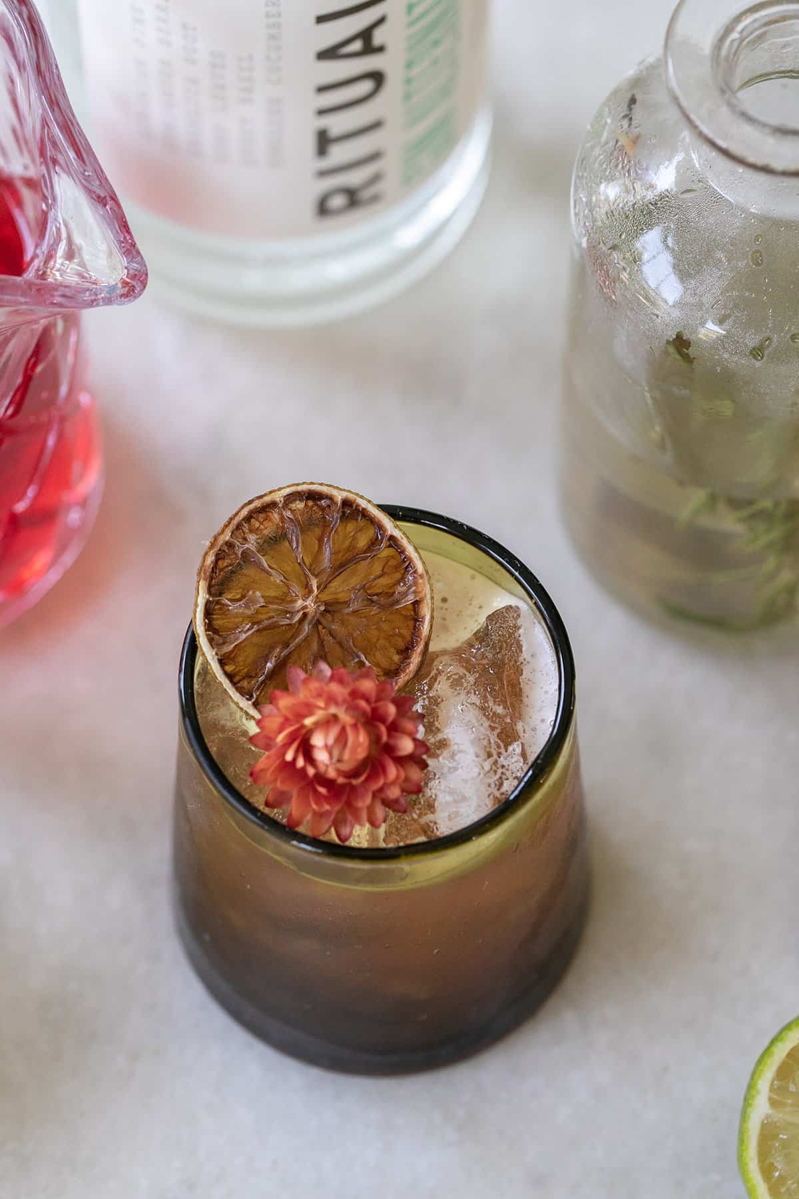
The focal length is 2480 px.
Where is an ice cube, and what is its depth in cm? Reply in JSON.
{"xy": [478, 725], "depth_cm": 49.4}
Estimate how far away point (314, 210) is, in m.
0.592
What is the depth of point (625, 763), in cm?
58.2
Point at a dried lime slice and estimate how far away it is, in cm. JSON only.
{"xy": [309, 591], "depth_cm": 48.4}
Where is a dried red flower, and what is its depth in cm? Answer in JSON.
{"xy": [339, 751], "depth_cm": 44.5}
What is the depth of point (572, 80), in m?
0.666
